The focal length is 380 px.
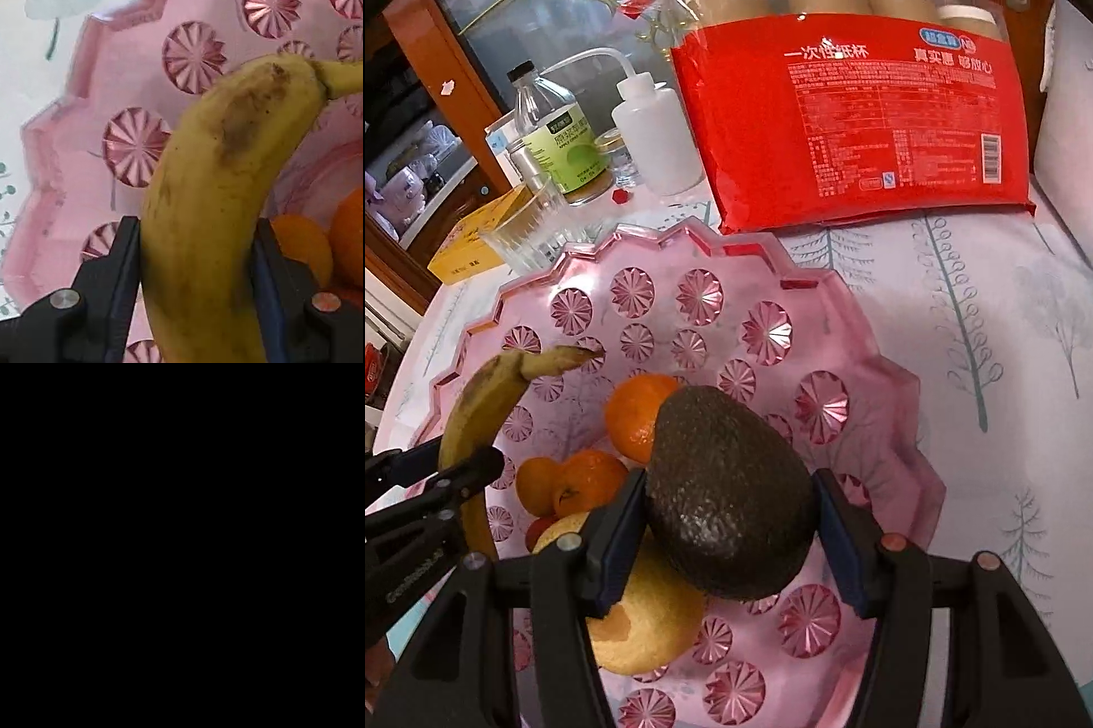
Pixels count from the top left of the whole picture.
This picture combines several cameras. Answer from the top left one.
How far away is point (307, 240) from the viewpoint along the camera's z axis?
0.439 ft

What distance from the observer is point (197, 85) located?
149 mm

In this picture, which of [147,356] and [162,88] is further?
[162,88]

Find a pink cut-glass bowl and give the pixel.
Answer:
(192,62)

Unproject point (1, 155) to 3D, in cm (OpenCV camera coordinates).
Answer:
(-10.0, -1.2, 19.5)

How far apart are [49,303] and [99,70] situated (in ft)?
0.27

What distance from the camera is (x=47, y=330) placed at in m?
0.07

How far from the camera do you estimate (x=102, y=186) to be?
0.425ft

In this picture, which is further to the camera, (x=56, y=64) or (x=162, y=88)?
(x=56, y=64)

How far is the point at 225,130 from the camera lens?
0.348ft

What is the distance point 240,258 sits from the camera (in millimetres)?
105

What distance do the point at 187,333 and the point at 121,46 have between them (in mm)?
99

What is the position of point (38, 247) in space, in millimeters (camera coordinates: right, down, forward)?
(-44, 22, 112)

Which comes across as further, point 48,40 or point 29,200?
point 48,40

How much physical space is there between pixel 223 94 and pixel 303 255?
65 mm

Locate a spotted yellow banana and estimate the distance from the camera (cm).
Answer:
(223, 185), 10.3 cm

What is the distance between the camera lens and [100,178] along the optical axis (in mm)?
129

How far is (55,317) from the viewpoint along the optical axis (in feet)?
0.25
